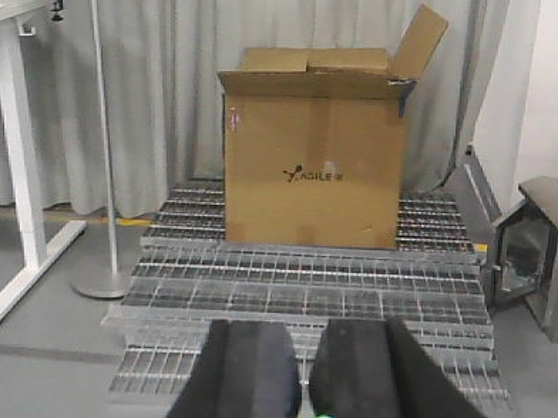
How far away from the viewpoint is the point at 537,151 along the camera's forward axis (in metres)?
2.312

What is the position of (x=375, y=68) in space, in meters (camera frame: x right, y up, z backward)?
(0.306, 0.447, -2.211)

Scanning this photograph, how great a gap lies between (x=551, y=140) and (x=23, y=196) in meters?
1.687

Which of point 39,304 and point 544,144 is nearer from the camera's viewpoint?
point 39,304

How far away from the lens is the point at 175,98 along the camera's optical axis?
2518 millimetres

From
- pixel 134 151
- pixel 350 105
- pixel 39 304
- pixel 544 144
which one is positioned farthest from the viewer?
pixel 134 151

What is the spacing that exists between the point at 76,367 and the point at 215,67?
45.33 inches

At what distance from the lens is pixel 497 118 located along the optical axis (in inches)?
98.91

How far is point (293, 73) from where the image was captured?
68.37 inches

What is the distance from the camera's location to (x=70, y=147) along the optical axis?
2.558m

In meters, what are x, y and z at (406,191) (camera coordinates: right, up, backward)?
(0.451, 0.063, -2.469)

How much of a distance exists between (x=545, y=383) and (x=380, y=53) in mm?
1186

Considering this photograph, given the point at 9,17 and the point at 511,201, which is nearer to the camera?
the point at 9,17

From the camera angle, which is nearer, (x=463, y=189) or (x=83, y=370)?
(x=83, y=370)

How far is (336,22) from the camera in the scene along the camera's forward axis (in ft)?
7.865

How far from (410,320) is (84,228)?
131.5 centimetres

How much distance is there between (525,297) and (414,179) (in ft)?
1.909

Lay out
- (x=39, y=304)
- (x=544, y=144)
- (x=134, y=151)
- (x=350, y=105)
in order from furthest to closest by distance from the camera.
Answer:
(x=134, y=151), (x=544, y=144), (x=39, y=304), (x=350, y=105)

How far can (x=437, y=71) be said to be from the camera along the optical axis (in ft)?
7.677

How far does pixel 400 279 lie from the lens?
197.2cm

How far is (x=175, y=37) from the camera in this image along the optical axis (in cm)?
242.4

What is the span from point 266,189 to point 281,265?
227 mm

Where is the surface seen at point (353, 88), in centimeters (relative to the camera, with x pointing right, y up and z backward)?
(19.0, 30.7, -176.9)
